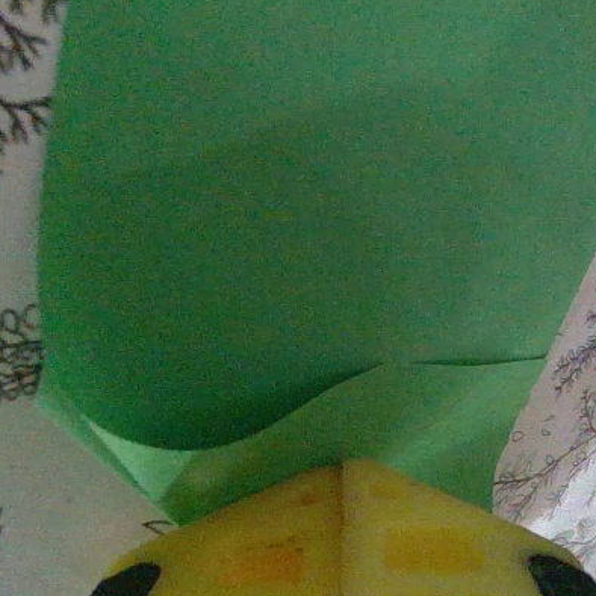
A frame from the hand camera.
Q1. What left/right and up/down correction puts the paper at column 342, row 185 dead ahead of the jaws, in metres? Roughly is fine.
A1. Left 0.00 metres, up 0.05 metres.

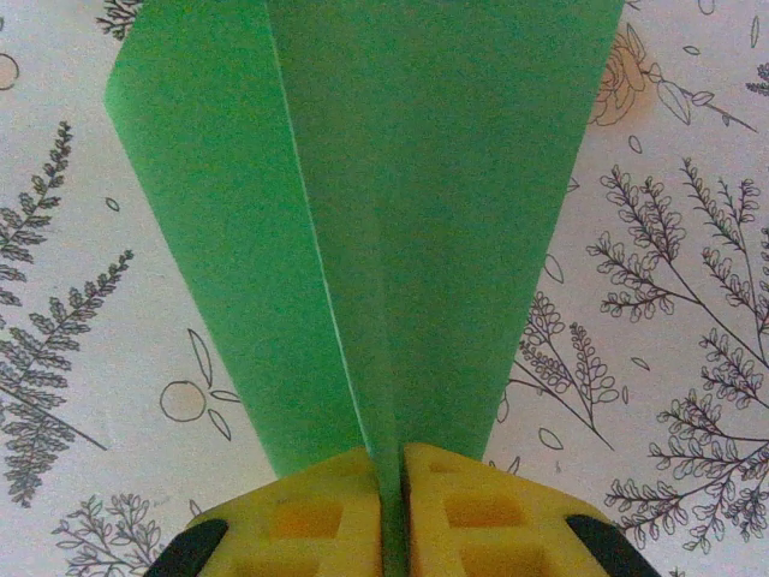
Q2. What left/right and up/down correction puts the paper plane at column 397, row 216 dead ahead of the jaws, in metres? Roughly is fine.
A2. Right 0.00 metres, up 0.04 metres.

